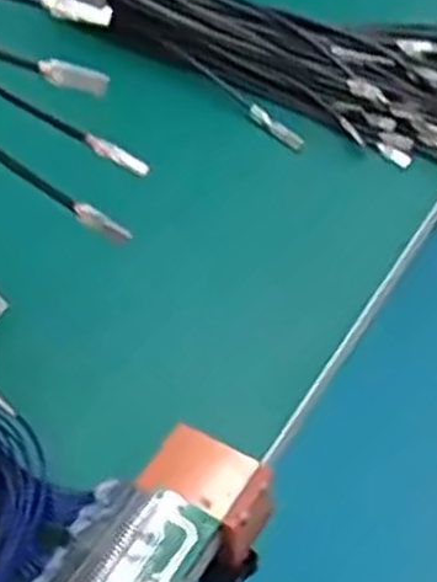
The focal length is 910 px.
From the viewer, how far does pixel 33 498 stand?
449 millimetres

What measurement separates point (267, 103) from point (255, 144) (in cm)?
3.2

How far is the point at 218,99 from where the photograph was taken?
2.155ft

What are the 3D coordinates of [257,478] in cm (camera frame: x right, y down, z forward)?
(2.0, 9.7, 46.5)

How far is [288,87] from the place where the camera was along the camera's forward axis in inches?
25.97

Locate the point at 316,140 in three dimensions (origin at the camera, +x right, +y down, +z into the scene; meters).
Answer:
(0.068, -0.102, 0.639)

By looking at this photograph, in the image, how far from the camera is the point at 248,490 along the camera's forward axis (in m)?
0.46

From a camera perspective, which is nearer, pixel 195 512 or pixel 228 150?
pixel 195 512

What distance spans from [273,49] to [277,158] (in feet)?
0.27

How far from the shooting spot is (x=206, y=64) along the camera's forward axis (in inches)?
26.38

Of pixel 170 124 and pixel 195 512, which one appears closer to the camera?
pixel 195 512

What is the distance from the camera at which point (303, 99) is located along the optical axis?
0.66 m

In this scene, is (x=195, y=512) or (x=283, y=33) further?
(x=283, y=33)

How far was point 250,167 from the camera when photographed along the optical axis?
64.8cm

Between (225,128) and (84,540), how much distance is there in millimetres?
325

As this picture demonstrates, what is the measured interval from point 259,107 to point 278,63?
3.6cm

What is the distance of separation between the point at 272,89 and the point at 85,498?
1.116 ft

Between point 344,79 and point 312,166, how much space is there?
0.06m

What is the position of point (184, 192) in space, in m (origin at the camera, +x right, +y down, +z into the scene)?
(-0.023, -0.068, 0.657)

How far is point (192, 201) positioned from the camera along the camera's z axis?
0.66 metres

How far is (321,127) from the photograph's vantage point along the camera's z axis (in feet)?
2.11
